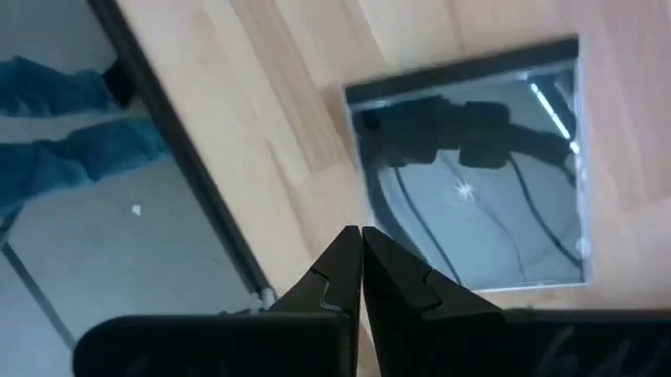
For this image, determine the depth of the point at (559, 260). Use a full sentence.
In this image, the depth of the point at (559, 260) is roughly 20.5 centimeters.
For this image, determine the depth of the point at (254, 286). Use a full sentence.
In this image, the depth of the point at (254, 286) is roughly 26.3 centimeters.
For this image, determine the depth of the point at (303, 174). Use a full sentence.
In this image, the depth of the point at (303, 174) is roughly 22.9 centimeters.
